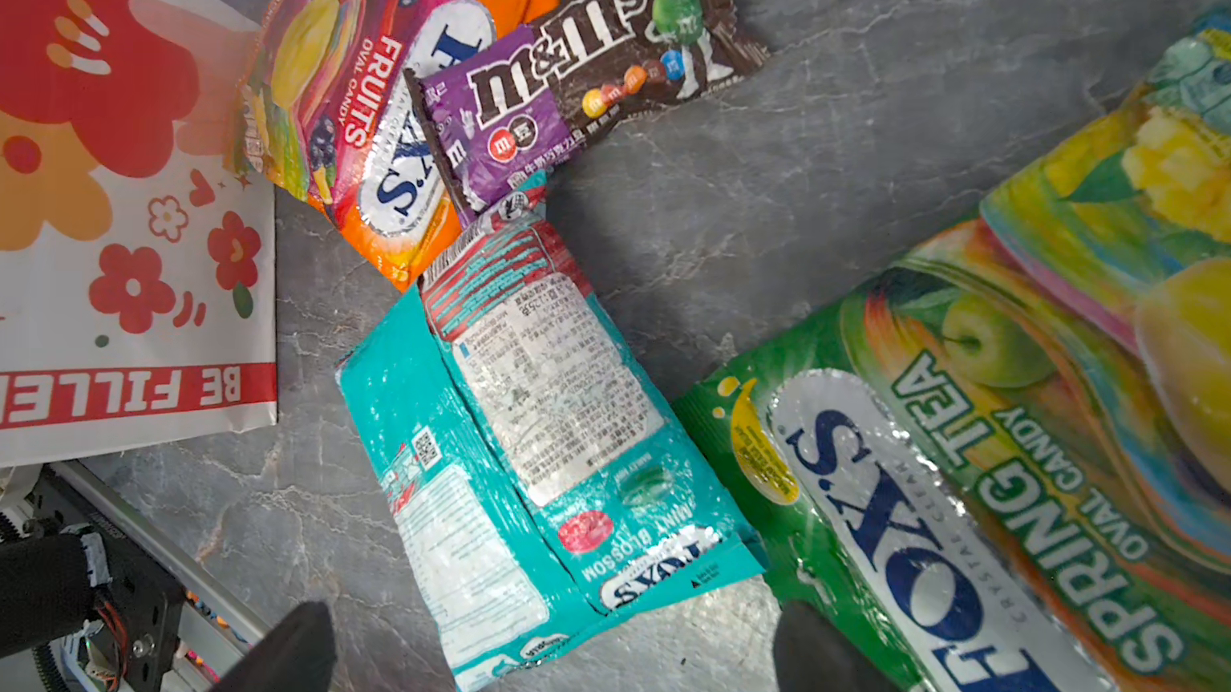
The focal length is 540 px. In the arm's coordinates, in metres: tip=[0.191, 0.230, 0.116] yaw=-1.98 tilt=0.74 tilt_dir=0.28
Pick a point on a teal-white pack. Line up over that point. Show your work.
Teal-white pack: at (524, 444)
Where the gripper would land: (662, 534)
Error right in the picture ≈ -0.040 m
Error up in the picture ≈ 0.022 m
Picture right, in the arm's axes = (cos(yaw), sin(yaw)) = (cos(-1.98), sin(-1.98)) = (-0.398, -0.917)
Picture up, in the arm's axes = (-sin(yaw), cos(yaw)) = (0.917, -0.398)
Move = error right · picture right + error up · picture up = -0.040 · (-0.398, -0.917) + 0.022 · (0.917, -0.398) = (0.036, 0.028) m
Target = tip + move = (0.191, 0.230) + (0.036, 0.028) = (0.227, 0.258) m
Length of the move = √(0.036² + 0.028²) = 0.046 m
Lined up already (within 0.02 m)? 0.046 ≥ 0.02, so no
